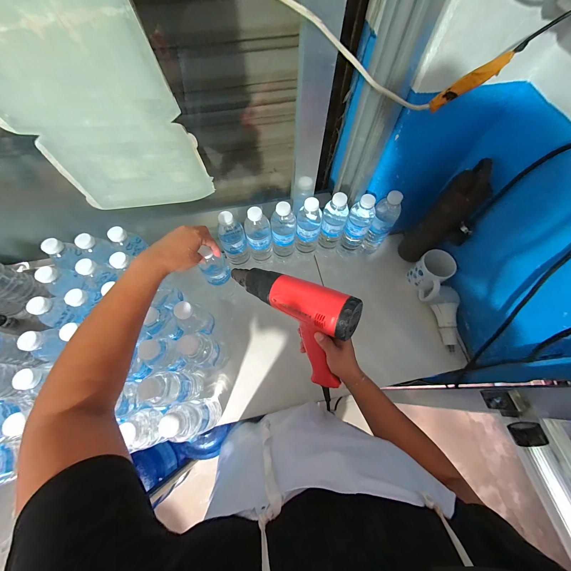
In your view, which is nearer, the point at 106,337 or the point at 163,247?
the point at 106,337

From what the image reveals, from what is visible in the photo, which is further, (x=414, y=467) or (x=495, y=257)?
(x=495, y=257)

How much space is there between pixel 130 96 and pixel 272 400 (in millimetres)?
596

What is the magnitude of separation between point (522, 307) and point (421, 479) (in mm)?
384

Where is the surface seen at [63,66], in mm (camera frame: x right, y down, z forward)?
(-262, -259, 284)

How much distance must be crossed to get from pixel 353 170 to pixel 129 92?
44.9 centimetres

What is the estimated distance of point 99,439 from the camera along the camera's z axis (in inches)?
9.83

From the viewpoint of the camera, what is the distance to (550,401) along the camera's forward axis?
0.402 metres

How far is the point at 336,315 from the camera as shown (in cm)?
36.1

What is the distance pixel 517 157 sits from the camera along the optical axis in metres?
0.440

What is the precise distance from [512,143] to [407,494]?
1.914ft

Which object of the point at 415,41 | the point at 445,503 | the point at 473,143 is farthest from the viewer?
the point at 473,143

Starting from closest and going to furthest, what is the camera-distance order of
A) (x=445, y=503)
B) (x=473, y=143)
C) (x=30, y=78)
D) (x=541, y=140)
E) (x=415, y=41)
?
1. (x=445, y=503)
2. (x=30, y=78)
3. (x=415, y=41)
4. (x=541, y=140)
5. (x=473, y=143)

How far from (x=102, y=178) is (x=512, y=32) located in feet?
2.144

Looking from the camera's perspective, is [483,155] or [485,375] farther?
[485,375]

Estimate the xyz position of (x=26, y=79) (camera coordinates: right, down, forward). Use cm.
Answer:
(-30.8, -24.5, 28.6)

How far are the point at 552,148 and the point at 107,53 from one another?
0.644 metres

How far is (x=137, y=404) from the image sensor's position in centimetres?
39.3

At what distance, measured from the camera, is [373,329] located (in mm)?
615

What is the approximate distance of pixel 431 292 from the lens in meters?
0.596

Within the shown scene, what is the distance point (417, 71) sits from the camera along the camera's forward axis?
0.354 m

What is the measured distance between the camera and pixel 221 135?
909mm

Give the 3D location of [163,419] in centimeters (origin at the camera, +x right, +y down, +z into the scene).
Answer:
(-18.1, 19.9, 35.6)
